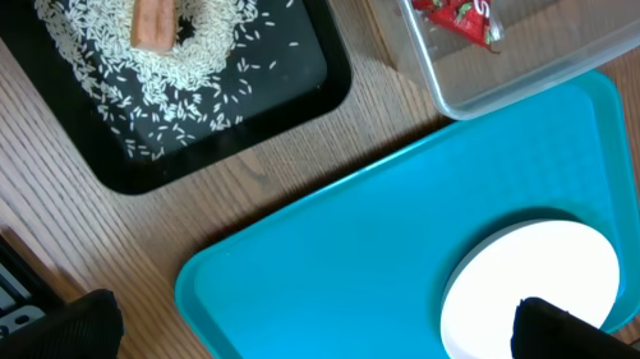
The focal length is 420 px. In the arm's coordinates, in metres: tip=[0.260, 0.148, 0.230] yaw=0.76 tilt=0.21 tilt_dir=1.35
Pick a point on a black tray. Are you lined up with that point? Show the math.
Black tray: pixel (289, 105)
Spot straight below the gripper: (264, 107)
Gap right in the image: about 0.019 m
Gap up in the image: about 0.001 m
Image right, in the arm's axes = (cos(yaw), sin(yaw)) = (cos(0.76), sin(0.76)) = (0.725, 0.689)
Image up, in the arm's axes = (-sin(yaw), cos(yaw)) = (-0.689, 0.725)
Move = gap right * image right + gap up * image up = 0.019 * (0.725, 0.689) + 0.001 * (-0.689, 0.725) = (0.013, 0.014) m
Target = tip + move = (0.260, 0.148) + (0.013, 0.014) = (0.273, 0.162) m
Length of the move = sqrt(0.013^2 + 0.014^2) = 0.019 m
Lined up (within 0.02 m)? 0.019 < 0.02, so yes
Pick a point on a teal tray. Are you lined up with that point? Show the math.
Teal tray: pixel (309, 297)
Spot straight below the gripper: (264, 107)
Gap right in the image: about 0.035 m
Gap up in the image: about -0.178 m
Image right, in the arm's axes = (cos(yaw), sin(yaw)) = (cos(0.76), sin(0.76)) = (0.725, 0.689)
Image up, in the arm's axes = (-sin(yaw), cos(yaw)) = (-0.689, 0.725)
Move = gap right * image right + gap up * image up = 0.035 * (0.725, 0.689) + (-0.178) * (-0.689, 0.725) = (0.148, -0.105) m
Target = tip + move = (0.260, 0.148) + (0.148, -0.105) = (0.408, 0.043) m
Length of the move = sqrt(0.148^2 + (-0.105)^2) = 0.181 m
Lined up (within 0.02 m)? 0.181 >= 0.02, so no
